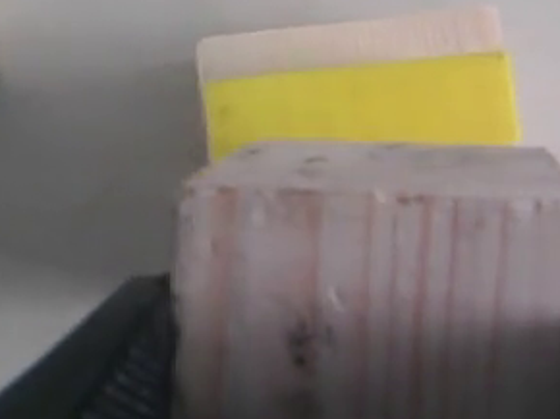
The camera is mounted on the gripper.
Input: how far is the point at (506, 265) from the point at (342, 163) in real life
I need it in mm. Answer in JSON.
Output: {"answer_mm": 31}
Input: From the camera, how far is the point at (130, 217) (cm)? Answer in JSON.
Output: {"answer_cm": 32.1}
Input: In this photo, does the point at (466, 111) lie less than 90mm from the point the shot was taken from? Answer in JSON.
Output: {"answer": false}
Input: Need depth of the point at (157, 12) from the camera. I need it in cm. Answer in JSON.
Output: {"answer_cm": 31.4}
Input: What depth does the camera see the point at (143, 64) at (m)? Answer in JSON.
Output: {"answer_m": 0.316}
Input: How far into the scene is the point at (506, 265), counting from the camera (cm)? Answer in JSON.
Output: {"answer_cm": 10.2}
